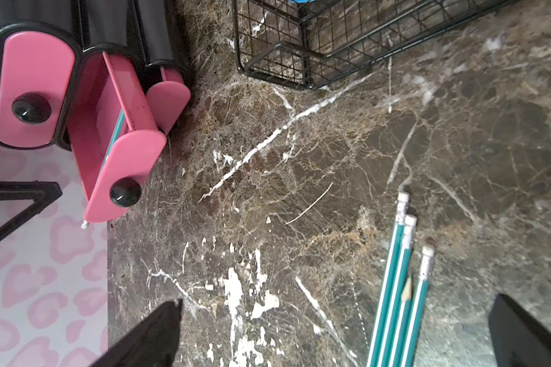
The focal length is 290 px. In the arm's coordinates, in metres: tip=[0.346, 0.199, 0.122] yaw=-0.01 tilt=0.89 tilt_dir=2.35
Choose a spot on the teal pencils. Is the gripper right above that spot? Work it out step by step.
Teal pencils: at (396, 297)
Where the gripper would land: (447, 261)
Offset right in the picture ≈ -0.032 m
Offset up in the picture ≈ -0.024 m
Picture right, in the arm's axes = (cos(yaw), sin(yaw)) = (cos(-0.01), sin(-0.01)) = (1.000, -0.010)
Picture up, in the arm's axes = (-sin(yaw), cos(yaw)) = (0.010, 1.000)
Move = offset right × picture right + offset up × picture up = -0.032 × (1.000, -0.010) + (-0.024) × (0.010, 1.000) = (-0.032, -0.024) m
Target = tip + move = (0.346, 0.199) + (-0.032, -0.024) = (0.314, 0.175) m
Distance to move = √((-0.032)² + (-0.024)²) = 0.040 m
Lined up (within 0.02 m)? 0.040 ≥ 0.02, so no
